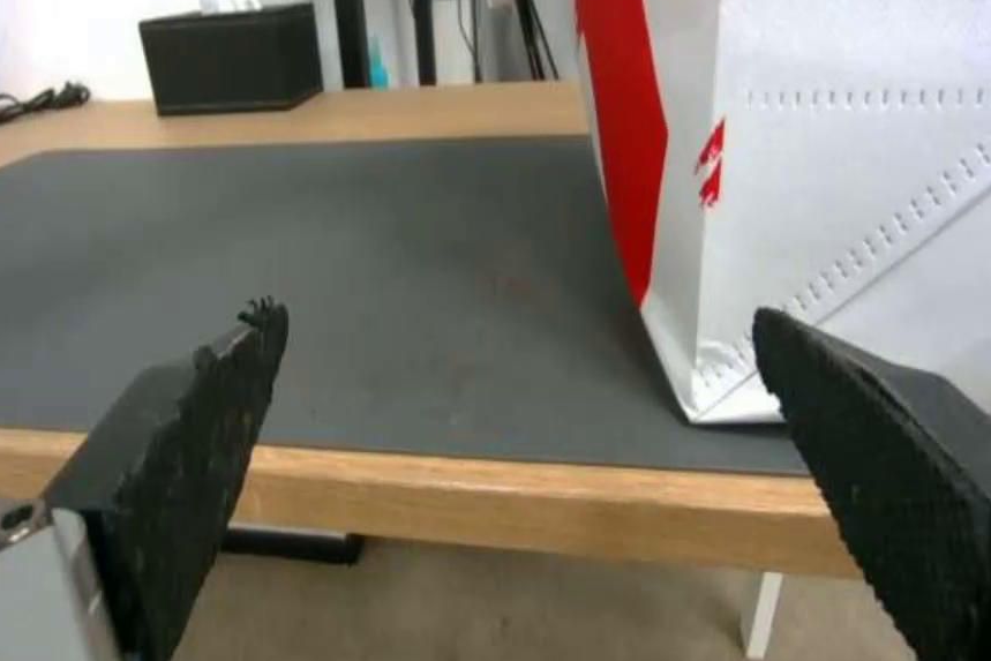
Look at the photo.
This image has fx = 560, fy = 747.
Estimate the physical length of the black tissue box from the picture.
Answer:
23 cm.
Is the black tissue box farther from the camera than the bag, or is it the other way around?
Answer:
The black tissue box.
